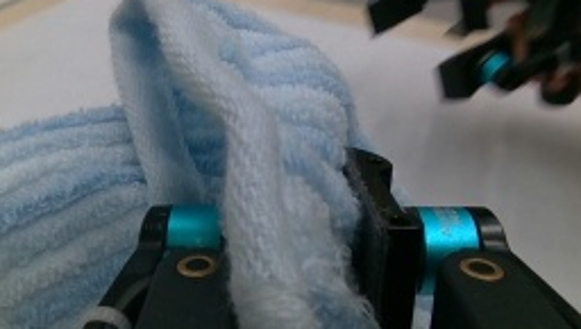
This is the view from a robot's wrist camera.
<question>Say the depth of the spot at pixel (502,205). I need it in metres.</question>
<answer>About 0.299 metres.</answer>
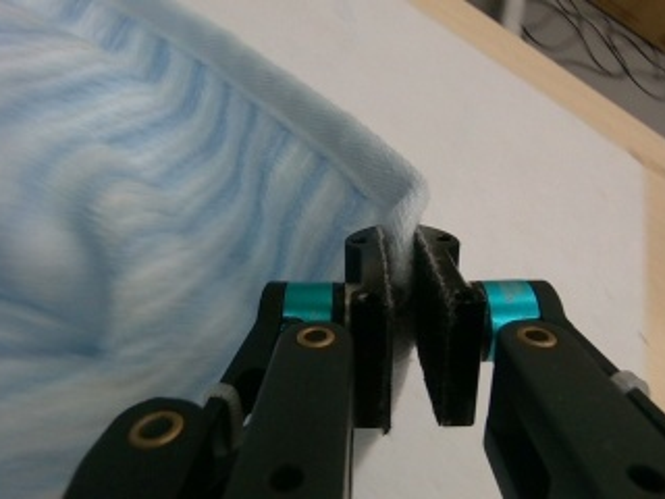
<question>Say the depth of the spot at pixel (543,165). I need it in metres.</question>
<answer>About 0.239 metres.</answer>
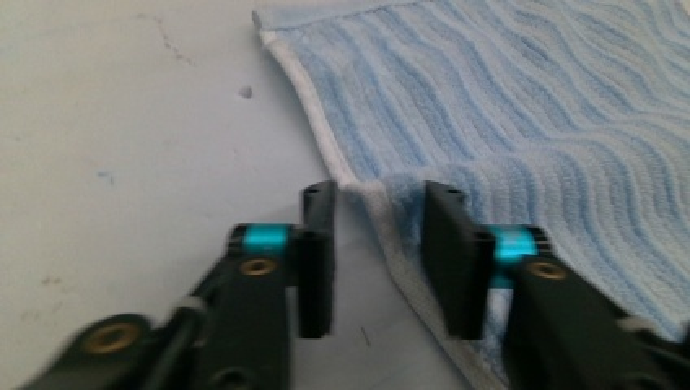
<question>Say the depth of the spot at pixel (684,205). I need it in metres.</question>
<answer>About 0.120 metres.</answer>
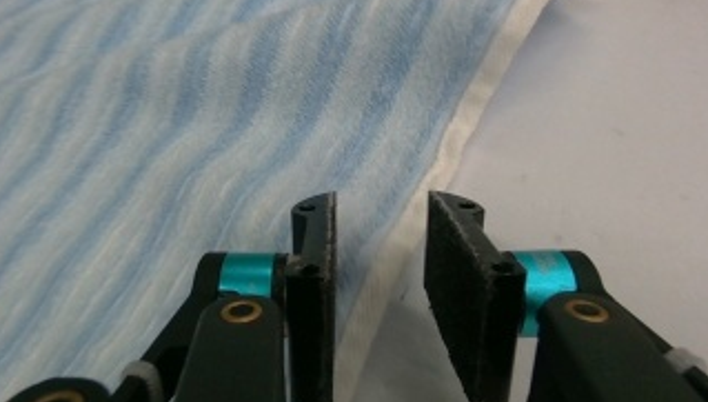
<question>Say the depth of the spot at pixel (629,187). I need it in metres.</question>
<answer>About 0.125 metres.</answer>
